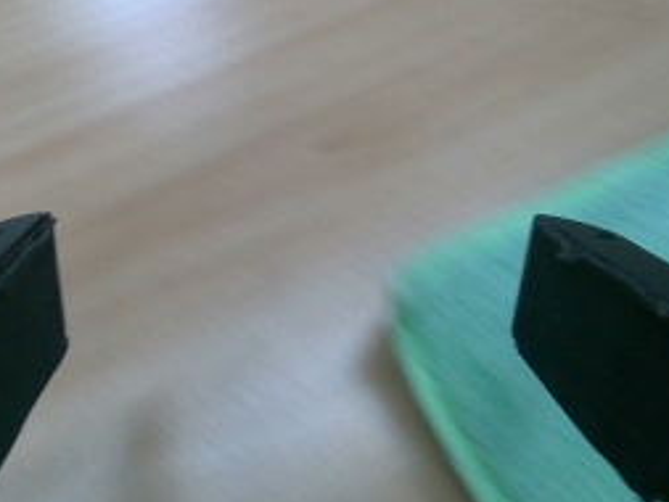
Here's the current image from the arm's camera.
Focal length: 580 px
Input: Is the spot at pixel 321,225 less than 8 cm away from where the picture was taken? (yes/no)
Output: No.
Input: which is nearer, the spot at pixel 83,157 or the spot at pixel 405,479
Output: The spot at pixel 405,479.
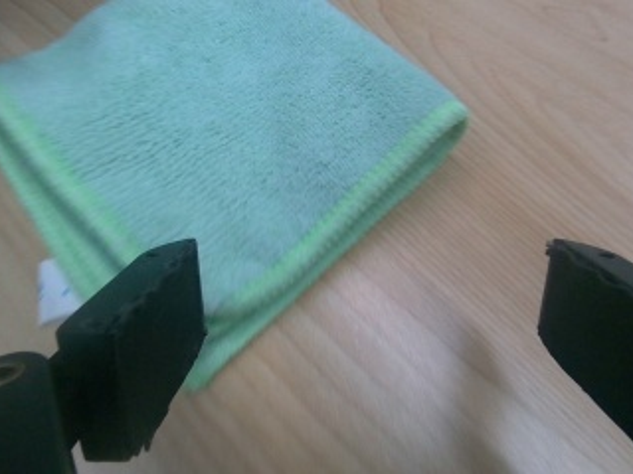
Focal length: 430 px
Input: Is the spot at pixel 349,81 less than 30 cm away from where the picture was taken? (yes/no)
Output: Yes.
Input: which is nearer, the spot at pixel 157,293 or the spot at pixel 291,449
Output: The spot at pixel 157,293.
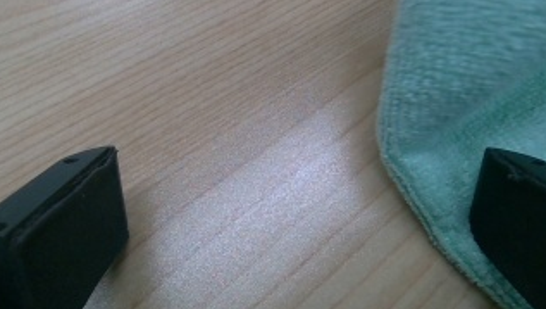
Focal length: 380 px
Input: Is the spot at pixel 68,306 less than 12 cm away from where the picture was taken? (yes/no)
Output: Yes.
Input: which is nearer, the spot at pixel 531,209 or the spot at pixel 352,183
Output: The spot at pixel 531,209.
